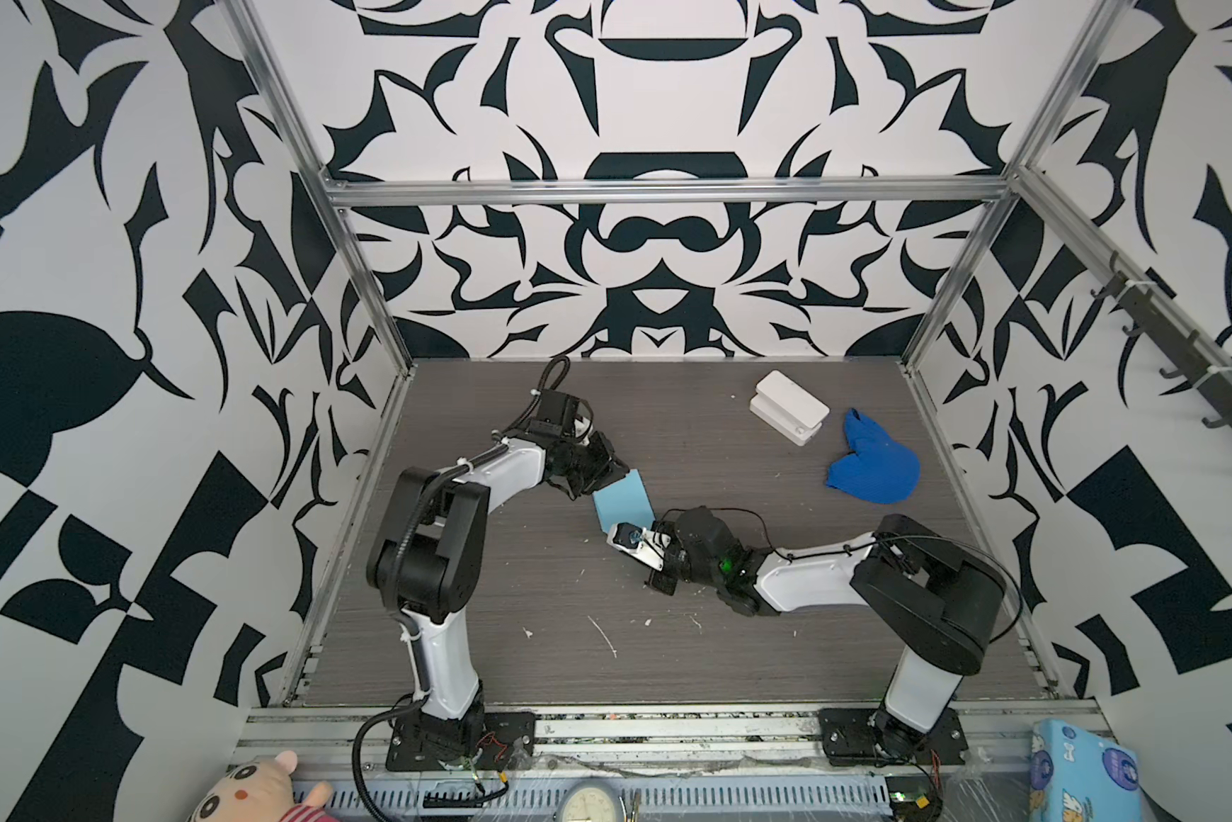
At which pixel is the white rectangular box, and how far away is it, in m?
(790, 409), 1.071 m
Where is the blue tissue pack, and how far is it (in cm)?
(1085, 788), 67.5 cm
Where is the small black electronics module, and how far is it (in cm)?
(915, 802), 71.7 cm
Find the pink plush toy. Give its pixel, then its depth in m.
(260, 804), 0.645 m
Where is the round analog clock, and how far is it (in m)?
(588, 815), 0.663 m
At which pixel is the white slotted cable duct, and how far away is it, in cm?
(456, 795), 74.2 cm
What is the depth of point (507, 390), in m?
1.239
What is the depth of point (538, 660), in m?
0.842
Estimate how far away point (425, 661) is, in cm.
57.7
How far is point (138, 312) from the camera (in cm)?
60.7
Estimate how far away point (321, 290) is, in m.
0.980
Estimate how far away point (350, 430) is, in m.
1.024
